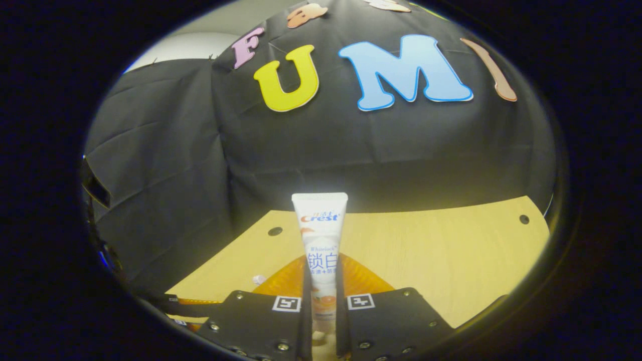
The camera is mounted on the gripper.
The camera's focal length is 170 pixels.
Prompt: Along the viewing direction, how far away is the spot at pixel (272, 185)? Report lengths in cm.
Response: 71.7 cm

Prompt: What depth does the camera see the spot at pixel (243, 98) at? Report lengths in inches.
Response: 24.3 in

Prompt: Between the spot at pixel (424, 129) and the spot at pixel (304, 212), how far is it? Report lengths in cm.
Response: 42.2 cm

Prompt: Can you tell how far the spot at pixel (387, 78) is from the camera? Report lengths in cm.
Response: 33.6 cm

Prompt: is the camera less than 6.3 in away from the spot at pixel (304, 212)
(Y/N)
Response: Y

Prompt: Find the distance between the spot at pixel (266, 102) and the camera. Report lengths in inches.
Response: 22.6 in

